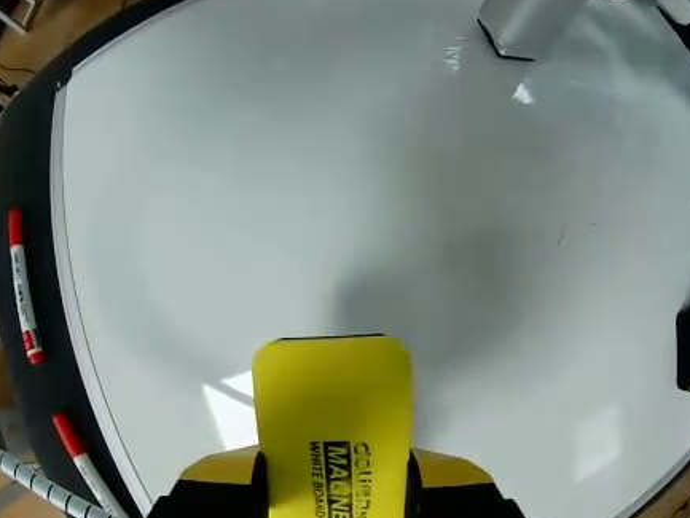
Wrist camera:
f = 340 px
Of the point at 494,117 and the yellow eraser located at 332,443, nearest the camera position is the yellow eraser located at 332,443.
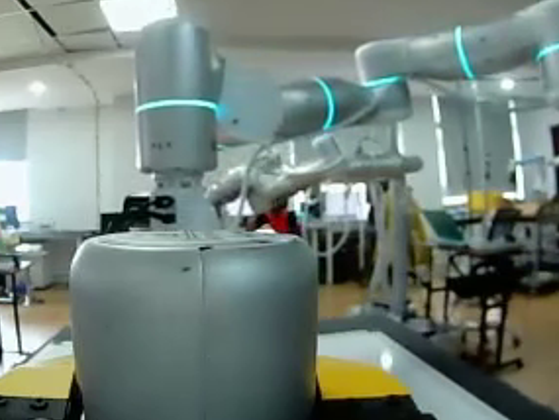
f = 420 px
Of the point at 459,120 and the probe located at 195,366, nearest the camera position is the probe located at 195,366.
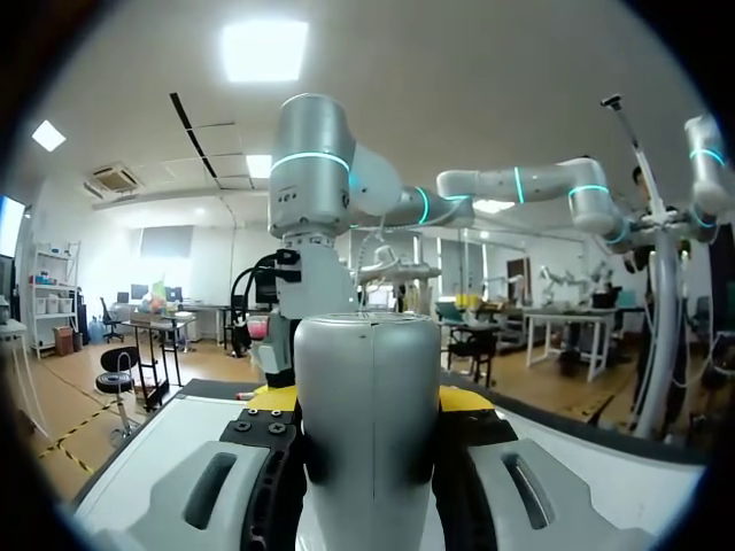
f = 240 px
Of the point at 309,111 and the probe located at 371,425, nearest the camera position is the probe located at 371,425.
